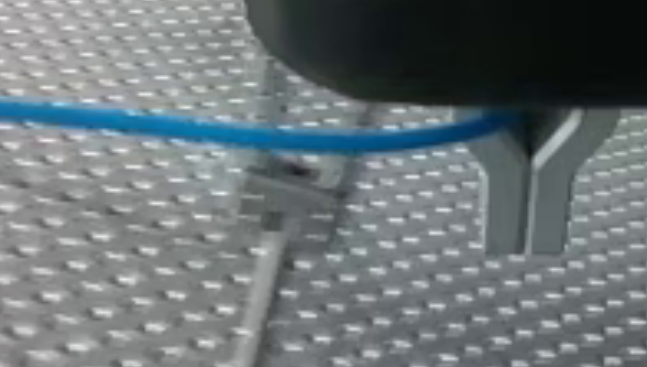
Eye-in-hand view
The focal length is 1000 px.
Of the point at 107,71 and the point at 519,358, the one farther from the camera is the point at 107,71.
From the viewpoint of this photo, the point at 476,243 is 47.1 cm away.
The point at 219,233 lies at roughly 44.2 cm from the camera.
